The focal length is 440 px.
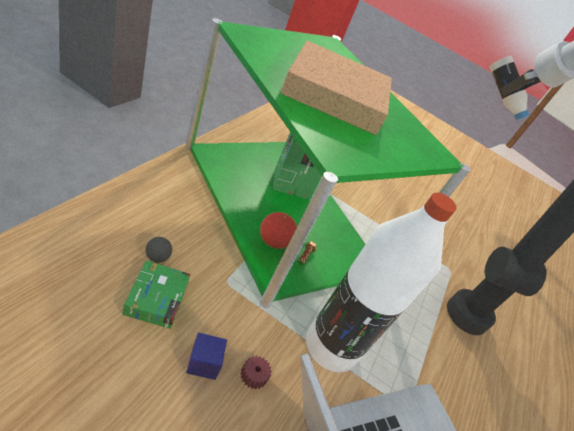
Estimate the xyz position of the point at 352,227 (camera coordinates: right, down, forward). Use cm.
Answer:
(13.2, 2.4, 88.0)

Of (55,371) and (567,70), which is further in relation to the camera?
(567,70)

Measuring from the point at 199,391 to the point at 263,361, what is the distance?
3.60 inches

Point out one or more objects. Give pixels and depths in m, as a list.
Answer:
- bolt (307, 252): 0.765 m
- box (339, 87): 0.619 m
- bottle (380, 285): 0.520 m

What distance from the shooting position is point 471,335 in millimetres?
795

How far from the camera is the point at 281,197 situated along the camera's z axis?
2.858 ft

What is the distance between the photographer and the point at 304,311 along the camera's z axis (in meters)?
0.709

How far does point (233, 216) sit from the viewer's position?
0.790 m

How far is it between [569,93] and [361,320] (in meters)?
1.775

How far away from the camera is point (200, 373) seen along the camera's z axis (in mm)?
571

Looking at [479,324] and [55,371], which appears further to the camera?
[479,324]

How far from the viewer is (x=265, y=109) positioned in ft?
3.665

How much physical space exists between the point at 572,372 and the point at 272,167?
0.692 m

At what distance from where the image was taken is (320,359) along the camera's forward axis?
642mm

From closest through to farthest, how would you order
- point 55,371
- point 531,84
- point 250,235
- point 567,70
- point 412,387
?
point 55,371 < point 412,387 < point 250,235 < point 567,70 < point 531,84

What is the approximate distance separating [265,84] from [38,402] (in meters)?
0.488

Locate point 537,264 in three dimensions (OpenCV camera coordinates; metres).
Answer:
(0.394, 0.077, 0.693)

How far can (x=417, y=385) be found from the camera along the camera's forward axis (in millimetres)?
668
